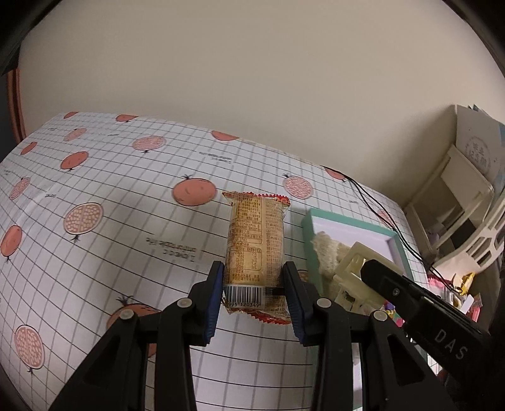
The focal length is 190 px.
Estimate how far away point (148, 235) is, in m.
0.224
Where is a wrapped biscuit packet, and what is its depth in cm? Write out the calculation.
Position in the image: (254, 240)
Endpoints: (256, 193), (256, 318)
Size in pixels = 318 − 193 = 125 px
Real size ≈ 8.5 cm
Distance from the camera = focal length × real size / size in pixels = 190 × 8.5 / 125 = 12.9 cm
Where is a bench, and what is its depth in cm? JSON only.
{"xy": [110, 189], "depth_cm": 24.9}
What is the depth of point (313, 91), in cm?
37.0
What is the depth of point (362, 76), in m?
0.314
